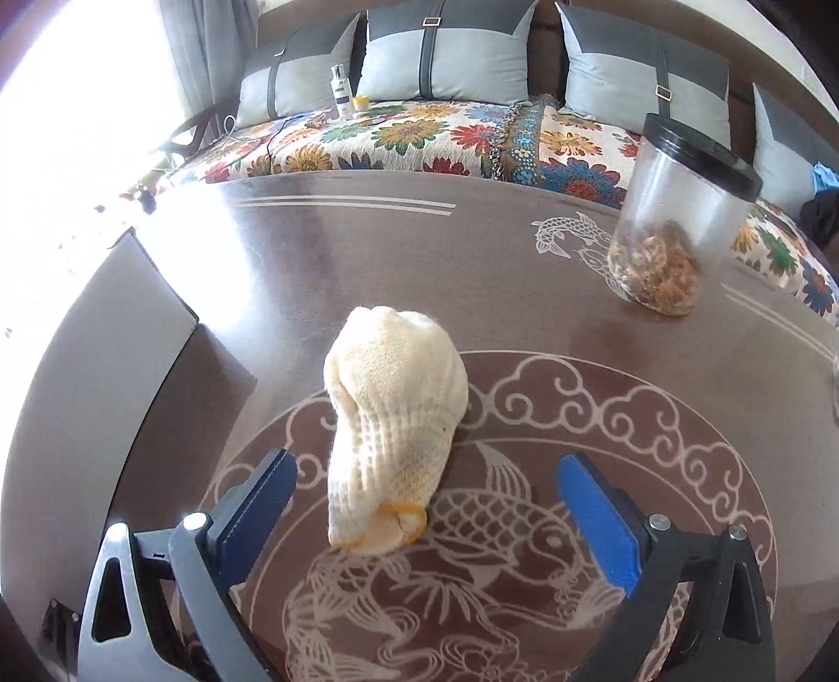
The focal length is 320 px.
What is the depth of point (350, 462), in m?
0.111
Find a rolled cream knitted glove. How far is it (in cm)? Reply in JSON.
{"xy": [394, 415], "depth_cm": 11.2}
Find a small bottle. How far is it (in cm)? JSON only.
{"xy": [342, 89], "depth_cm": 62.0}
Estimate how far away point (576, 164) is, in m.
0.456
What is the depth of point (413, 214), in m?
0.257
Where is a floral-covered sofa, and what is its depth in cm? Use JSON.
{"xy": [420, 137], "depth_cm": 53.4}
